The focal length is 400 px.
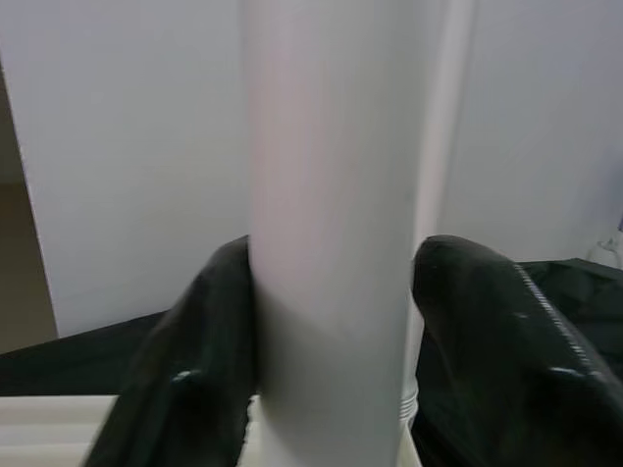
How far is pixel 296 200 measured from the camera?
0.230 ft

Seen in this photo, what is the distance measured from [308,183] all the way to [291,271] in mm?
16

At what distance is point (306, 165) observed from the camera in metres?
0.069

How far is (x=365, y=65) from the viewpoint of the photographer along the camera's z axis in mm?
65

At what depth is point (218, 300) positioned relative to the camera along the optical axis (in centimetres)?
6.8

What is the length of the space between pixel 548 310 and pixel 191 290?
6.0cm

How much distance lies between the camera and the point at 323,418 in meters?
0.077

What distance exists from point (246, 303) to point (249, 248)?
1.4 centimetres

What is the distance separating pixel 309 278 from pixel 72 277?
507 mm

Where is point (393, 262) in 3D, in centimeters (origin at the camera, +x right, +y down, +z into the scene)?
(1.5, 0.5, 7.4)

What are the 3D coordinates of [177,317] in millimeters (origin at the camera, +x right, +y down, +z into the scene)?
(-22, 14, 65)

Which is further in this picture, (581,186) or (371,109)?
(581,186)

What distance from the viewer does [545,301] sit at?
0.064m

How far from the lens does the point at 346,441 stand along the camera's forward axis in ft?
0.260

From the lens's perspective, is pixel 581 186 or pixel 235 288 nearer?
pixel 235 288

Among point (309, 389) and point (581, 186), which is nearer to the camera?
point (309, 389)

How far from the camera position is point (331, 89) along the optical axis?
0.066m

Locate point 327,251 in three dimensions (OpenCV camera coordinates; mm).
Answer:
(3, 3, 70)

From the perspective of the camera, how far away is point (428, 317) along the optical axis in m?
0.084
